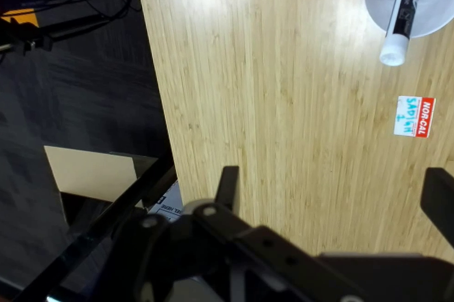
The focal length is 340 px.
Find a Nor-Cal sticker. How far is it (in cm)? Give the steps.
Pixel: (414, 115)
Opposite edges: (396, 114), (431, 118)
Size in the image = √((431 - 396)² + (118 - 114)²) = 35 px
Real size ≈ 3.8 cm
Depth = focal length · real size / size in the image = 340 · 3.8 / 35 = 36.9 cm
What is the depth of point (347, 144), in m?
0.431
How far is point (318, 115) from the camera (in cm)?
42.2
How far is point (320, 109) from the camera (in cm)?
41.7
